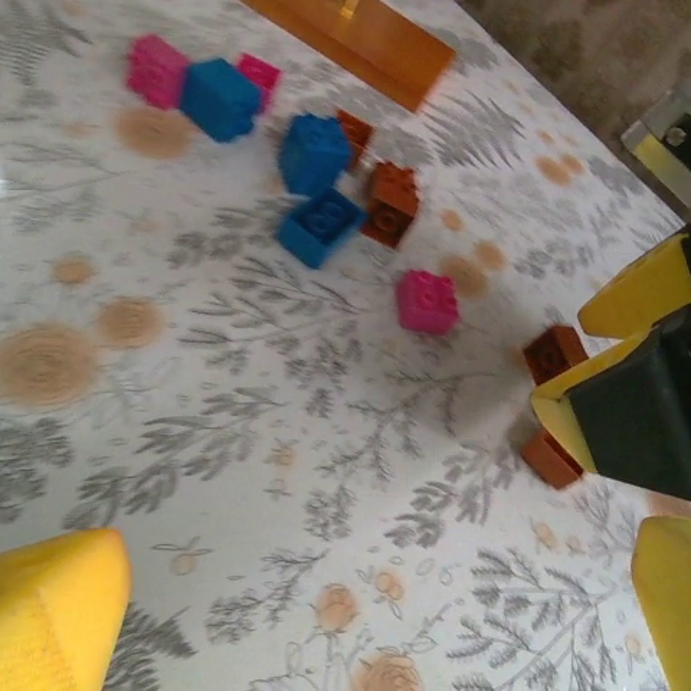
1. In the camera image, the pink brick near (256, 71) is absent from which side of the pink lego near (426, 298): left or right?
right
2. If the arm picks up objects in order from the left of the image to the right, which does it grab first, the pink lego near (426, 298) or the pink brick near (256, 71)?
the pink brick
